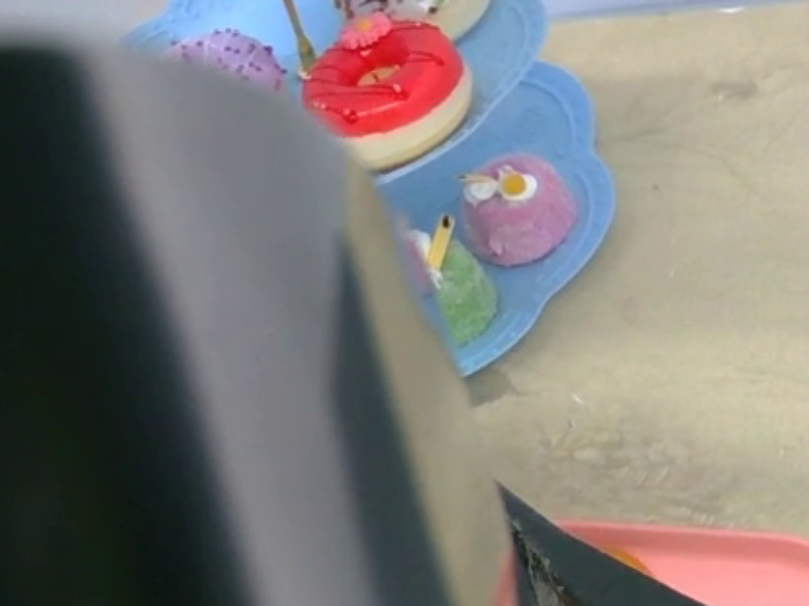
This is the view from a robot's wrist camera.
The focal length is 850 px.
### Scanning the image like a line of English text, which would you come to first, the red glazed doughnut or the pink cupcake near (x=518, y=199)?
the red glazed doughnut

### Which of the red glazed doughnut or the pink cupcake would come nearer the other if slid leftward in the camera's view?
the pink cupcake

### Reading the photo row by row from the top, which of the red glazed doughnut or the pink cupcake would you reach first?
the red glazed doughnut

### Taking the top-left corner as the origin, which would have the maximum y pixel coordinate, the pink cupcake or the red glazed doughnut?
the pink cupcake

